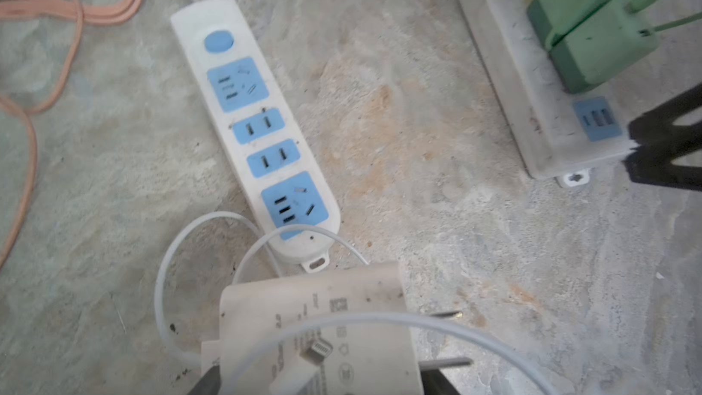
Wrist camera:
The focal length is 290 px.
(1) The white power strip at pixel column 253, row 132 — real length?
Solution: 17 centimetres.
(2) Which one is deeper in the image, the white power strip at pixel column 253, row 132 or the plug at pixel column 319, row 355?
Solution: The white power strip.
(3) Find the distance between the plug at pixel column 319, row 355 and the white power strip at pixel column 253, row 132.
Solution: 15 centimetres.
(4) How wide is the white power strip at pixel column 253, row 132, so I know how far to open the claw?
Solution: 5 centimetres.
